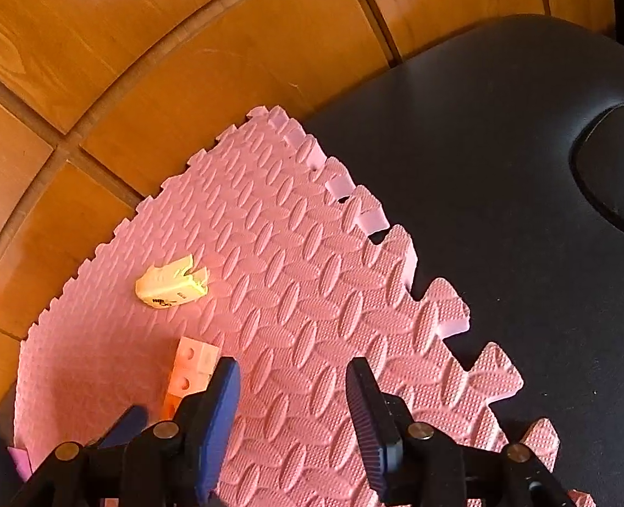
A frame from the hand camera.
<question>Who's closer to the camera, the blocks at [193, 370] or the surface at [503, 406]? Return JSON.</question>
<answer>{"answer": "surface at [503, 406]"}</answer>
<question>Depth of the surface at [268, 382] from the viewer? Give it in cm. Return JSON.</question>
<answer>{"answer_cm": 19}</answer>
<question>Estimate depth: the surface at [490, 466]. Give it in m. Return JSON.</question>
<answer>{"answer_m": 0.06}</answer>
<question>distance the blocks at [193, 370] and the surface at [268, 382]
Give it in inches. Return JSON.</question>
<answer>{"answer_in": 2}</answer>
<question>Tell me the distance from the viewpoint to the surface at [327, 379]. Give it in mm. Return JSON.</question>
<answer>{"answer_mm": 173}</answer>
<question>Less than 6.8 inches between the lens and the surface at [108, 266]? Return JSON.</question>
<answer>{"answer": false}</answer>
